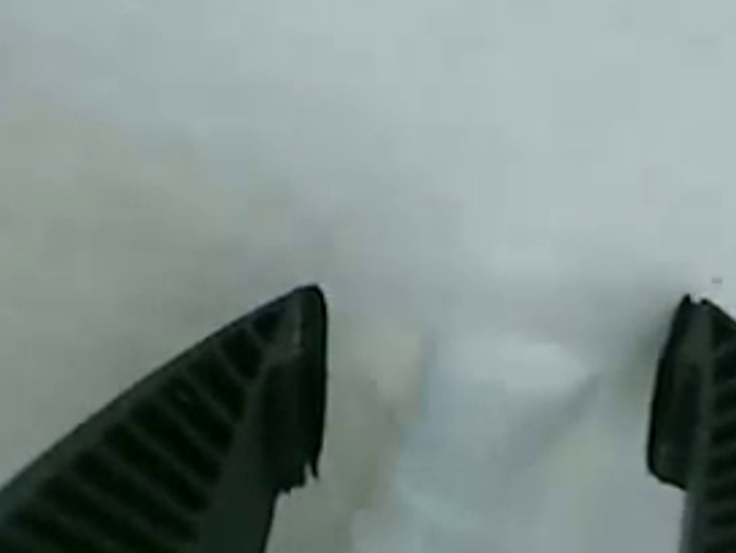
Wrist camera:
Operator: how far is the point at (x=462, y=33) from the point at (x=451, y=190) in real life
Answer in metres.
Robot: 0.018
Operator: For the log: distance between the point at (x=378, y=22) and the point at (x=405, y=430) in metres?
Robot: 0.049
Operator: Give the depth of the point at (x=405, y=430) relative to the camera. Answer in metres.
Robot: 0.147
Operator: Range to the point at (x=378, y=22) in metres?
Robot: 0.133
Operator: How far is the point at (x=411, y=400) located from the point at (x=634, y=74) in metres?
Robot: 0.047
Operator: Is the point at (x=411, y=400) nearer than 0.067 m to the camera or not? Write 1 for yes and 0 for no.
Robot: 0
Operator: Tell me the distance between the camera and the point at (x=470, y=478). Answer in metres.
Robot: 0.145
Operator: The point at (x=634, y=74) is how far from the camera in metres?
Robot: 0.132
